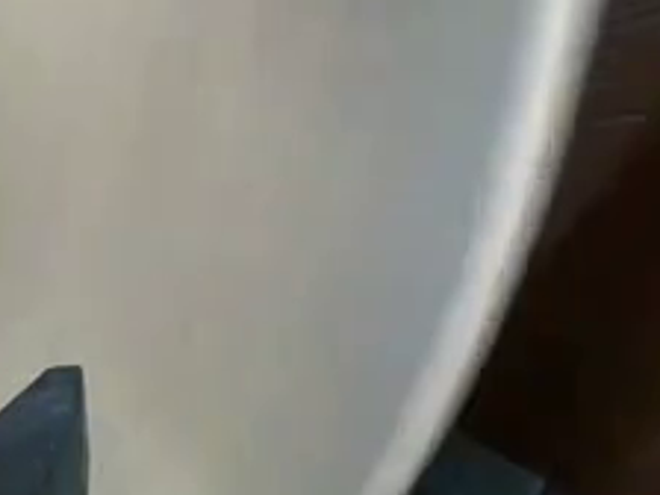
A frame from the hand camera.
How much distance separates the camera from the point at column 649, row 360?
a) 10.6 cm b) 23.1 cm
a)

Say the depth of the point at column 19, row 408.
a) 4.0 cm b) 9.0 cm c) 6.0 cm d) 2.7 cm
b)

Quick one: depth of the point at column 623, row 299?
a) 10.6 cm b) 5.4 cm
a)

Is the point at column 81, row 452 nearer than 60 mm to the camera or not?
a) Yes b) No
b)

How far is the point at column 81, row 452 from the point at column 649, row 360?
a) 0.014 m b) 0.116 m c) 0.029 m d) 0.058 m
d)

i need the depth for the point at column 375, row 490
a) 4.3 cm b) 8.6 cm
b)

